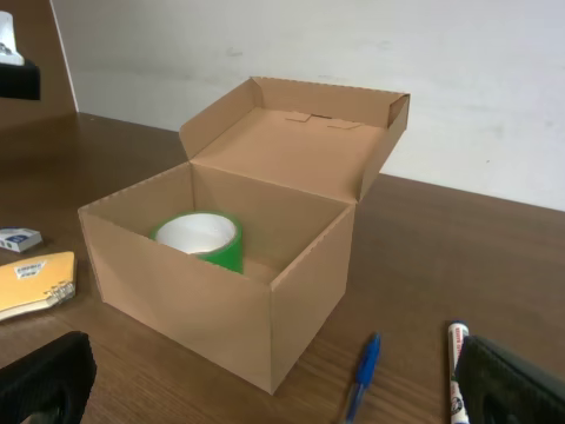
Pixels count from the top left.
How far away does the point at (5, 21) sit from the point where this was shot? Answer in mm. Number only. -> 273
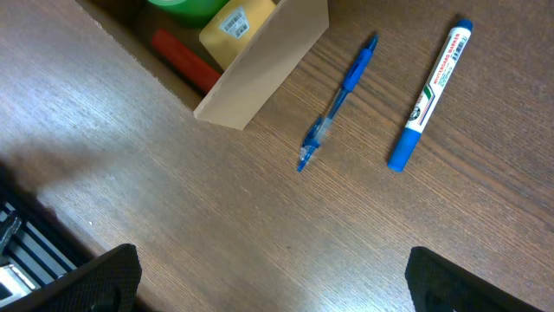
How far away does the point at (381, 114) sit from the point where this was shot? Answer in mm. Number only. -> 263
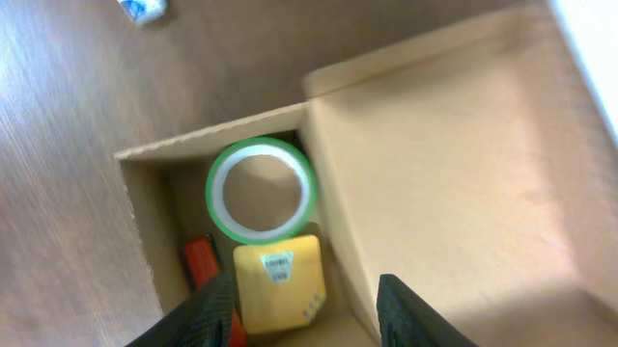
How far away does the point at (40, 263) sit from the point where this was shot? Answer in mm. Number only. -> 279
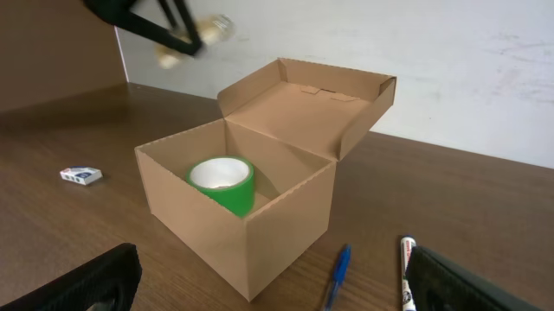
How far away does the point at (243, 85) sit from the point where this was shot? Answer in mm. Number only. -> 437
